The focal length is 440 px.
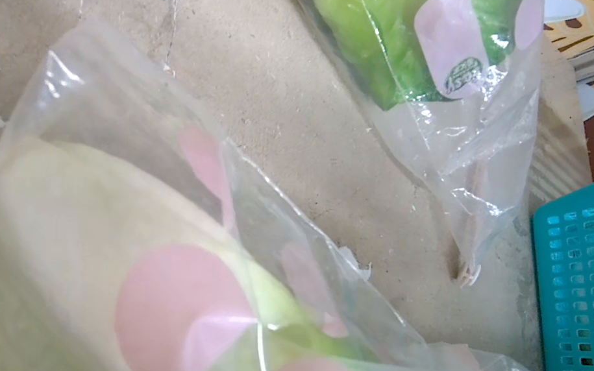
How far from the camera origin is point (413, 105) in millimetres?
285

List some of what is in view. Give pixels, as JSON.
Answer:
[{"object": "zip-top bag", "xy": [242, 316]}, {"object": "bagged cabbage", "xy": [7, 316]}]

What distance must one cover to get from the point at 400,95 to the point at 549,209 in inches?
10.29

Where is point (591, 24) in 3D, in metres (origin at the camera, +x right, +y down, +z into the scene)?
(0.383, -0.198, 0.737)

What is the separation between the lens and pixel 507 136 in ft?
1.01

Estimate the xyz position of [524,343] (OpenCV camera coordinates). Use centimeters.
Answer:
(18.5, 12.9, 41.9)

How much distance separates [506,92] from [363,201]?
9.6 cm

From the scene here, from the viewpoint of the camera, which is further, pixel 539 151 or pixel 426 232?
pixel 539 151

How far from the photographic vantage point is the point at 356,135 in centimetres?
28.9

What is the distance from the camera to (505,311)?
0.40 meters

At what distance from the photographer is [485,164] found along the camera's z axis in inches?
12.16

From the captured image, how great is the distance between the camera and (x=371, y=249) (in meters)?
0.28

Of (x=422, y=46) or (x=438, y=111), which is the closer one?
(x=422, y=46)

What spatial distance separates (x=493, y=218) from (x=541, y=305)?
0.18m

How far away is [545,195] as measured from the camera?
53.9cm

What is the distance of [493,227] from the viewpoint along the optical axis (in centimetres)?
31.7

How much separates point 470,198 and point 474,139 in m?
0.04

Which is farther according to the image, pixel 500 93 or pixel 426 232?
pixel 426 232
